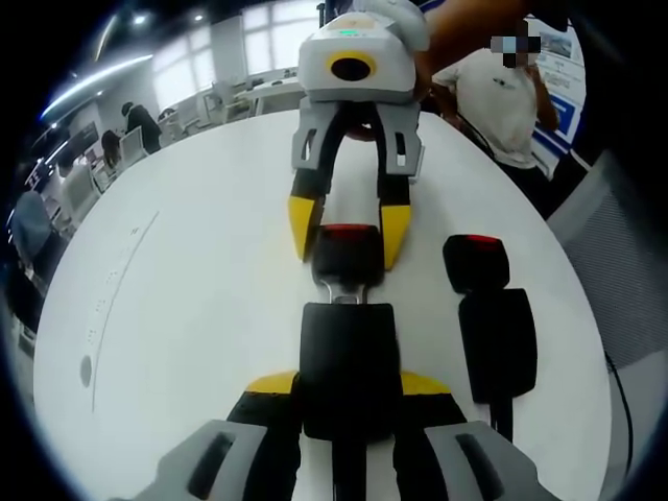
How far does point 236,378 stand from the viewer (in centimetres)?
12.2

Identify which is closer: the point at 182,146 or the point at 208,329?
the point at 208,329

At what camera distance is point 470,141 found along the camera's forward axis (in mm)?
382

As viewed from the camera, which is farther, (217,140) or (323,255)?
(217,140)

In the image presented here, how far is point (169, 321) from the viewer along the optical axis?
0.143m

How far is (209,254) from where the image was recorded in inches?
7.35

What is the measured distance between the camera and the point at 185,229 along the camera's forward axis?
21.1cm

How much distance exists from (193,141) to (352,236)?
0.629m

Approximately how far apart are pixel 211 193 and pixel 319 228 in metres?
0.196

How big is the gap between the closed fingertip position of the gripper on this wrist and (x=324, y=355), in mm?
22

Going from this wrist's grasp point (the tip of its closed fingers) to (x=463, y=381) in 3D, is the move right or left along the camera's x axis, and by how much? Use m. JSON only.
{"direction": "right", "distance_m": 0.078}

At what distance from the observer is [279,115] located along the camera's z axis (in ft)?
1.626

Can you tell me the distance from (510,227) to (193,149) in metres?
0.647

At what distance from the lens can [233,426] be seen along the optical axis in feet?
0.185

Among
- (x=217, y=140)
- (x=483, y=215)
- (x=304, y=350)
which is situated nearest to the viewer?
(x=304, y=350)

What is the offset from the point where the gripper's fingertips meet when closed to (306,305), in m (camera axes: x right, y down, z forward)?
(-0.024, -0.038, 0.009)

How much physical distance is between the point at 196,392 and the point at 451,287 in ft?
0.680

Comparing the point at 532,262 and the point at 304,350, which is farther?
the point at 532,262

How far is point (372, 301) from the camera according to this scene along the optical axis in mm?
157

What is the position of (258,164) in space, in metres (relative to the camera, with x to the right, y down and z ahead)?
(-0.126, -0.160, 0.292)

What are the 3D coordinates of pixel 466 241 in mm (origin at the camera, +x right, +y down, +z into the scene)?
(97, -22, 153)

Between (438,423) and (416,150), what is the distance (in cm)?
16.3

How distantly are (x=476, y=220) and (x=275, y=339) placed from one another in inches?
9.12

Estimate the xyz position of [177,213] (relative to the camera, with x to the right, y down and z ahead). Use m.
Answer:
(-0.220, -0.076, 0.232)

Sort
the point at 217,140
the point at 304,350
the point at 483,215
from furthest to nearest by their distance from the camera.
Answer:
the point at 217,140, the point at 483,215, the point at 304,350

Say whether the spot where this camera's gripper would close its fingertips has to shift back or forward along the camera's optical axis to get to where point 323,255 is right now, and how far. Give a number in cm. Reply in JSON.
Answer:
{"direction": "forward", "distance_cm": 3.8}

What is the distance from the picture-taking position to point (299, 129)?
0.490 feet
